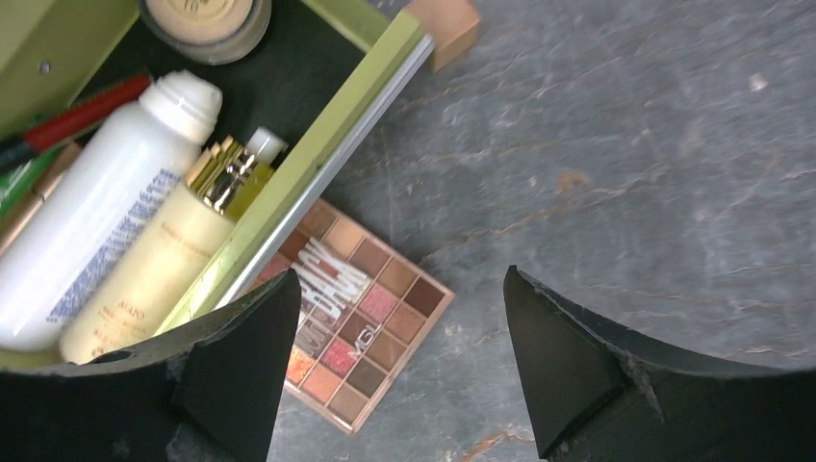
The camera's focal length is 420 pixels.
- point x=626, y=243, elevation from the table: 0.0 centimetres
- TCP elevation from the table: 9.7 centimetres
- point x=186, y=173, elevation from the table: 4.4 centimetres
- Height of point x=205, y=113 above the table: 4.4 centimetres
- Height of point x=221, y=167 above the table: 4.8 centimetres
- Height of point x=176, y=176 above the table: 4.5 centimetres
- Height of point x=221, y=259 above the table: 6.8 centimetres
